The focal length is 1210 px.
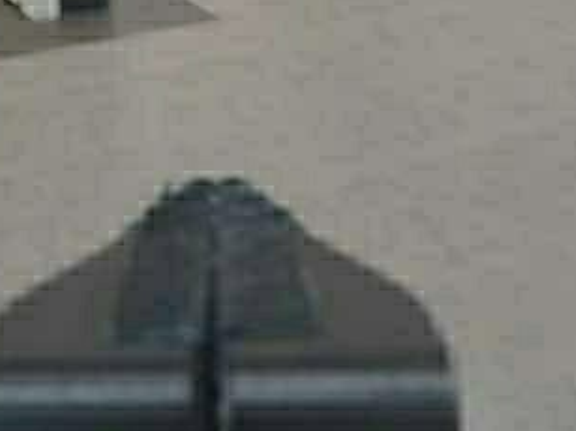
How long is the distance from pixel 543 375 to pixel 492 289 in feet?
0.965

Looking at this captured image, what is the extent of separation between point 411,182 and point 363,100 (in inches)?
19.57

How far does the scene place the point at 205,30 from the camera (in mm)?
3702

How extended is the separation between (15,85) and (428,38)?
4.128ft

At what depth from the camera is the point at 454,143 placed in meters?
3.042

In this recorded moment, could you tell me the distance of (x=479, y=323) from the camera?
2.319 metres

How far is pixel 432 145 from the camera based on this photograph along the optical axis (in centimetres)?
302.5

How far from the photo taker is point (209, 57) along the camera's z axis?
3508 millimetres

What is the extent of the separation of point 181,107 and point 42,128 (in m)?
0.370

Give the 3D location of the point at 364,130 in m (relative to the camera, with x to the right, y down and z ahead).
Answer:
(0.191, -0.215, 3.086)

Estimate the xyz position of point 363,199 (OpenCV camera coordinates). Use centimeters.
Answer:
(16.6, -3.6, 275.1)

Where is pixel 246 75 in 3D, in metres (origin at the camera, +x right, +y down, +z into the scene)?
(-0.117, -0.388, 3.387)

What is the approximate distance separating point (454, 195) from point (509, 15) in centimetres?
135.0

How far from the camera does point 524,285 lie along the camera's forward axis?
2.439 metres

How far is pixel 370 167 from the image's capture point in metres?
2.892

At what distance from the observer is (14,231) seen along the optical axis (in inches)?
101.21

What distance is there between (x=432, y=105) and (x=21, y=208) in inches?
45.94

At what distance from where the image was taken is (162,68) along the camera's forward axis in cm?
341.3

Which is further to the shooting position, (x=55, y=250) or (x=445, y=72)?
(x=445, y=72)
